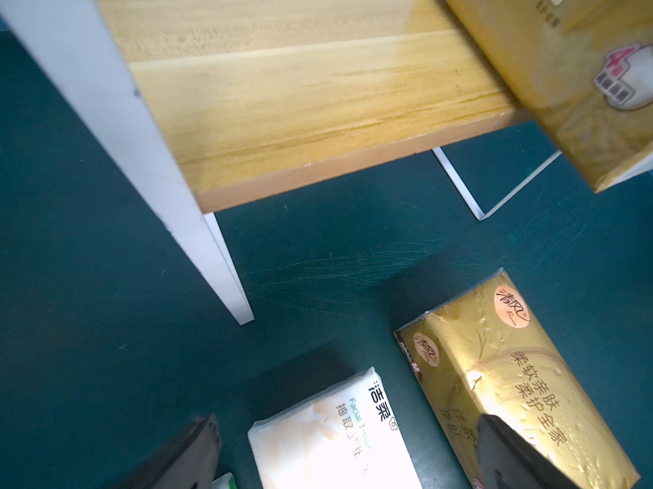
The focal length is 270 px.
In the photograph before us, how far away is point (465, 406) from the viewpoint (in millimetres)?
174

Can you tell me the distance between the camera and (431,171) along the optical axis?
31.5cm

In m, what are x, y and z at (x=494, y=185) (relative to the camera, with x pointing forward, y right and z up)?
(0.321, 0.206, 0.067)

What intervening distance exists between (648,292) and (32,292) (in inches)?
23.93

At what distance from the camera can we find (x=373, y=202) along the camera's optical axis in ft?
0.943

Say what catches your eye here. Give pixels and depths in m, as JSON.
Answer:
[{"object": "gold pack", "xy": [574, 84], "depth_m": 0.104}]

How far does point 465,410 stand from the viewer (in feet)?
0.575

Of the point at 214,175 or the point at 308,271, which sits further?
the point at 308,271

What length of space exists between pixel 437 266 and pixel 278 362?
0.172m

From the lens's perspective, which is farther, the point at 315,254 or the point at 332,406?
the point at 315,254

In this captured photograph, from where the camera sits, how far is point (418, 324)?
7.61 inches

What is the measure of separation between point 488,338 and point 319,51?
18.7 cm

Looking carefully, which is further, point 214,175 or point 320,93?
point 320,93

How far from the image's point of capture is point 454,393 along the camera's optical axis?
0.181 meters

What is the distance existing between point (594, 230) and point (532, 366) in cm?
26.2

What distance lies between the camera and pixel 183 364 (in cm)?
21.1

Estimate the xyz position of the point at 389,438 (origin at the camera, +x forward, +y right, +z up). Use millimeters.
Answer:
(163, 40, -114)

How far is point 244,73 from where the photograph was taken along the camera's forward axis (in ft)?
0.352
